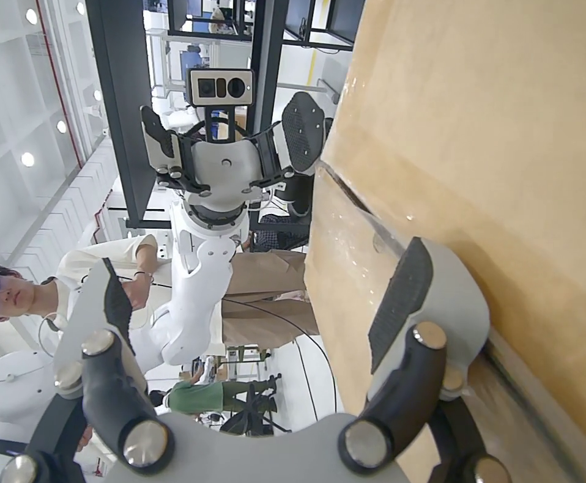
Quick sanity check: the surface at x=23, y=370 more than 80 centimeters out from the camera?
Nope.
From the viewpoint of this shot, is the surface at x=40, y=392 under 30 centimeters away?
Nope.
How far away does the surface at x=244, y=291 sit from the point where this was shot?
I'd estimate 90.5 centimeters.
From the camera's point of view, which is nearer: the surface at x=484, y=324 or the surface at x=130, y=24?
Looks like the surface at x=484, y=324.
